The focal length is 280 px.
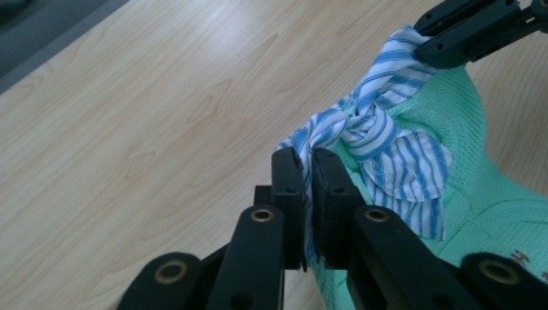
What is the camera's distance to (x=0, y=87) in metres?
1.026

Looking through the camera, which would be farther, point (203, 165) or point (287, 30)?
point (287, 30)

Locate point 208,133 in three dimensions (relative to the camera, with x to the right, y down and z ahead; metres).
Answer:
(-0.058, -0.019, 0.249)

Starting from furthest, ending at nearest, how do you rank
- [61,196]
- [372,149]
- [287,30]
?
1. [287,30]
2. [61,196]
3. [372,149]

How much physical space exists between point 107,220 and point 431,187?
9.05 inches

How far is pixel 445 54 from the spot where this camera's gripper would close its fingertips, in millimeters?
87

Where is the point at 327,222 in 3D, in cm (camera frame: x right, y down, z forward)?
(1.4, 1.8, 7.6)

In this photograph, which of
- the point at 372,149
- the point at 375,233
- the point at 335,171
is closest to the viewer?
the point at 375,233

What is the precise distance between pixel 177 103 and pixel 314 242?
21.9cm

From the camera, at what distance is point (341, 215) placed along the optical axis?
2.95 inches

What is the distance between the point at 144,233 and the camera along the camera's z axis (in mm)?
216

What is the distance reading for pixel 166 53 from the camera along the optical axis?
0.294 m

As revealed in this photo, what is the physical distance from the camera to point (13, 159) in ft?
0.838

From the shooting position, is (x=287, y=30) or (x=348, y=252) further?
(x=287, y=30)

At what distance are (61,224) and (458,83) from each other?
0.949ft

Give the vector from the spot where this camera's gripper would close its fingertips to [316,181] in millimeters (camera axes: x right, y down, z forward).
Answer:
(4, 1, -25)

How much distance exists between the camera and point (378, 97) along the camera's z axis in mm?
122

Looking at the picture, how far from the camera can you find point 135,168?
0.241m

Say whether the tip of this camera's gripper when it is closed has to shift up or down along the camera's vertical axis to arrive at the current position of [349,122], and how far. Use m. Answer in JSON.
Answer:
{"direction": "up", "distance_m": 0.020}

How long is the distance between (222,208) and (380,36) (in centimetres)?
22.5

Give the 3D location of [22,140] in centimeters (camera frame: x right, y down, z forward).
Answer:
(-23.8, -1.4, 26.4)

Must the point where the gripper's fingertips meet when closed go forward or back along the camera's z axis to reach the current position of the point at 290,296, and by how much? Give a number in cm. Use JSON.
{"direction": "forward", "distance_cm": 7.6}

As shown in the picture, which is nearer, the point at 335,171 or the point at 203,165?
the point at 335,171

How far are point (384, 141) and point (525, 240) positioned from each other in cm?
15.3

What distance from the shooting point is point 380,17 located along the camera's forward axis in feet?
0.951

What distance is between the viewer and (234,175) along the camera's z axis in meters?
0.230

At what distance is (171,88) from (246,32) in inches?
3.87
